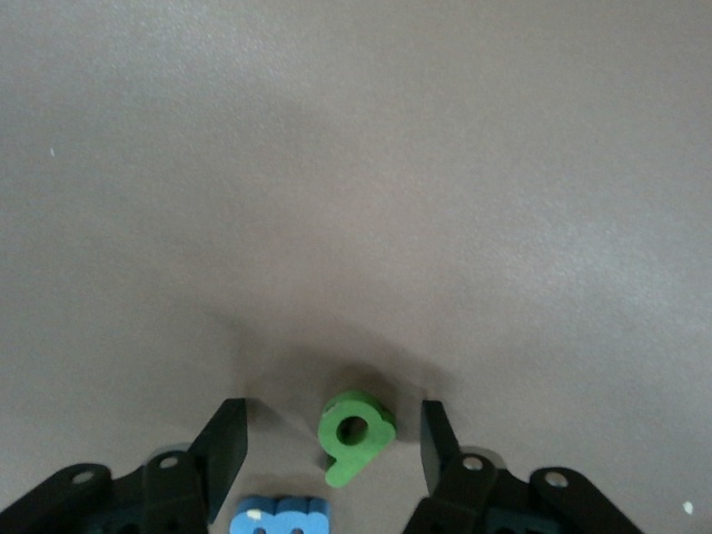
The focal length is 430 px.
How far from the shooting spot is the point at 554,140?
138 mm

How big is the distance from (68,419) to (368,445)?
0.363ft

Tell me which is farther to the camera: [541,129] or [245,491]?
[245,491]

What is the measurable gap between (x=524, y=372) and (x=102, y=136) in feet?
0.54

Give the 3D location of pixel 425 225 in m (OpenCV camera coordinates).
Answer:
(0.022, -0.015, 0.144)

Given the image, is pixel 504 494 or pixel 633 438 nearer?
pixel 504 494

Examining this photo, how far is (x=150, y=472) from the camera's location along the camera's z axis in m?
0.11

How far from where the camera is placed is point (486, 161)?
140 millimetres

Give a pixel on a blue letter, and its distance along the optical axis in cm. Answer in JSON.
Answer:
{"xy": [280, 517], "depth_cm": 15.5}

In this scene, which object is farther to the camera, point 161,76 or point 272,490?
point 272,490

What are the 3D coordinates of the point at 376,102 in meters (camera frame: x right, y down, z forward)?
(0.005, -0.054, 0.137)

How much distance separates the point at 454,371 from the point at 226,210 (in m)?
0.10

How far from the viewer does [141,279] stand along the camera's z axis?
0.485 ft

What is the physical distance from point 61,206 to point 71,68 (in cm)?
4.4

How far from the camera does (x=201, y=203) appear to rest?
0.14 meters

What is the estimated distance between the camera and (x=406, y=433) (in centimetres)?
15.8

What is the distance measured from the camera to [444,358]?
152 millimetres

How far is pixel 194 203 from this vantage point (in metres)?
0.14
